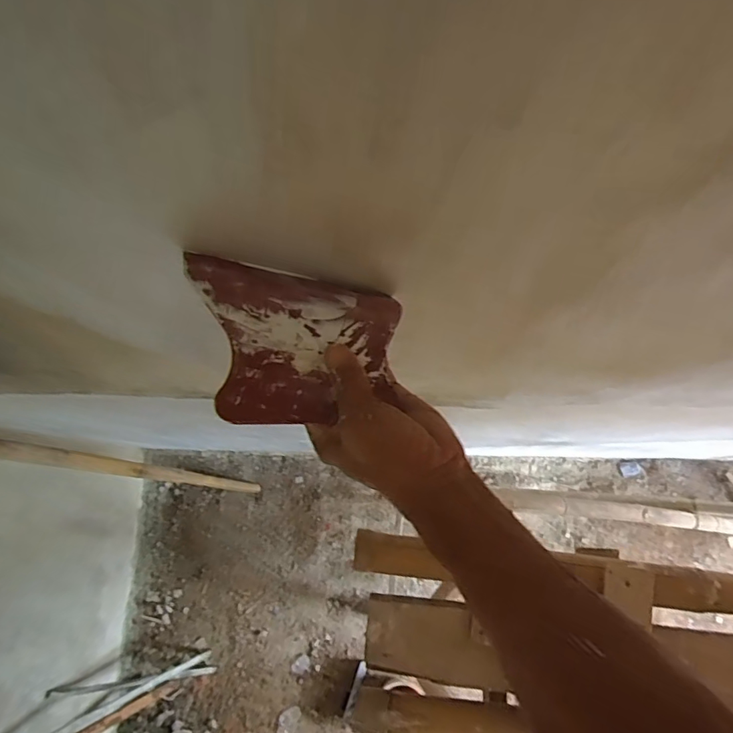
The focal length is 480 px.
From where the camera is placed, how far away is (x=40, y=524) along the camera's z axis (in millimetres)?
1765

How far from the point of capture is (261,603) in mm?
2522

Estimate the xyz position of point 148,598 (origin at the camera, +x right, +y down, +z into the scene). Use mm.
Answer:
(-1126, 1199, 2484)

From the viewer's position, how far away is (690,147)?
0.755 feet

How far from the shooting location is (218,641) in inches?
96.74

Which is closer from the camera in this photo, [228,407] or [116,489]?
[228,407]

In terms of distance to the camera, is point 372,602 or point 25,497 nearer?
point 372,602

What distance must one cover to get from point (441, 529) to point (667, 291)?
0.29m

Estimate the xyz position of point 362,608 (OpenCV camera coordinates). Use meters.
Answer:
(-0.019, 1.267, 2.516)

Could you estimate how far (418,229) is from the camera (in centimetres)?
31.1

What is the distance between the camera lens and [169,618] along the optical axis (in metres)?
2.48

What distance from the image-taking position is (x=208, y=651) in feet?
7.98

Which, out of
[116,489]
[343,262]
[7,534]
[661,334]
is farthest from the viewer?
[116,489]

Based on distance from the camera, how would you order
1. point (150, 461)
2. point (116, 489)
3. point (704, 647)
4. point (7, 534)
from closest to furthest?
point (704, 647), point (7, 534), point (116, 489), point (150, 461)

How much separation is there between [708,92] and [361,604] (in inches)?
106.21

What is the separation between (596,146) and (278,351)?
0.716 ft

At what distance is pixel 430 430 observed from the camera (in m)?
0.33

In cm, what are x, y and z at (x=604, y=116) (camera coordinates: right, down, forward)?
(10.5, -11.0, 21.2)

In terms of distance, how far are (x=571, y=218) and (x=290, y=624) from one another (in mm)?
2675

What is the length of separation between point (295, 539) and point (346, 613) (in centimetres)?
46.5

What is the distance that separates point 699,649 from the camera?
0.79 meters

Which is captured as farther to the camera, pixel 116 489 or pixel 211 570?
pixel 211 570
